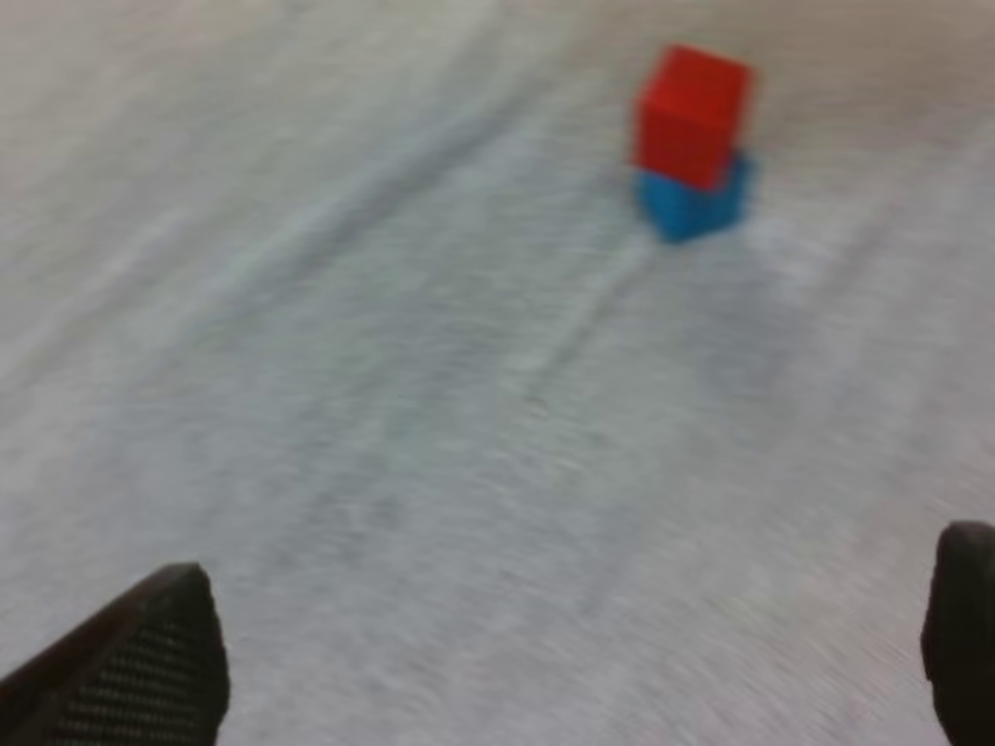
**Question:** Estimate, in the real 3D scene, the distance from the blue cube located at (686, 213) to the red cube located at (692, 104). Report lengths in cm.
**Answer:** 5

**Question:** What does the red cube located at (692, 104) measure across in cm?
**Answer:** 4

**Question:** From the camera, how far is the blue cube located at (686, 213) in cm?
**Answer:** 41

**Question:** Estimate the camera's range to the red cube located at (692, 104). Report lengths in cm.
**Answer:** 38

